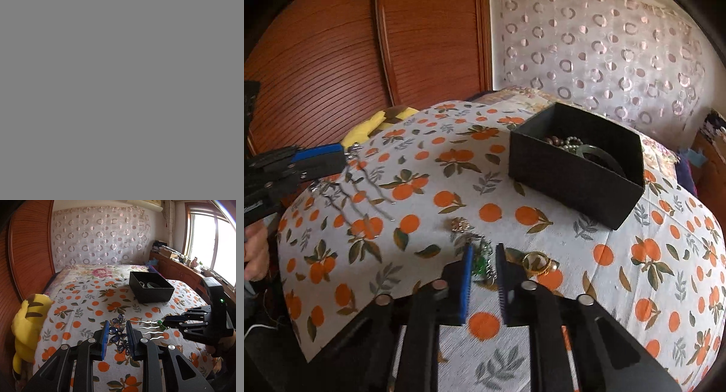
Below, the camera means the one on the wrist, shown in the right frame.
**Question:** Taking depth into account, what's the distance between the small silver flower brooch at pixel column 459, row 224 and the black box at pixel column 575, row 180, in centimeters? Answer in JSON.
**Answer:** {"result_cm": 10.6}

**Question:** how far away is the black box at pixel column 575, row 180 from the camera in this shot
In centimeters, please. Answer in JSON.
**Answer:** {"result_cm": 14.3}

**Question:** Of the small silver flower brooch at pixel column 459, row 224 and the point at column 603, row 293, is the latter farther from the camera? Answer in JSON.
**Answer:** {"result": false}

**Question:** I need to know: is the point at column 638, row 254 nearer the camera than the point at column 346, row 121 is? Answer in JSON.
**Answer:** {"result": true}

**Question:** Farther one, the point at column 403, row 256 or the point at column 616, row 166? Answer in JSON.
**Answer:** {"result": "point at column 616, row 166"}

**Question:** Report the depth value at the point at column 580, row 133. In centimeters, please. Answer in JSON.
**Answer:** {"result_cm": 21.5}

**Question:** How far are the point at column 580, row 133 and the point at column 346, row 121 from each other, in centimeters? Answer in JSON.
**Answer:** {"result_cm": 85.2}

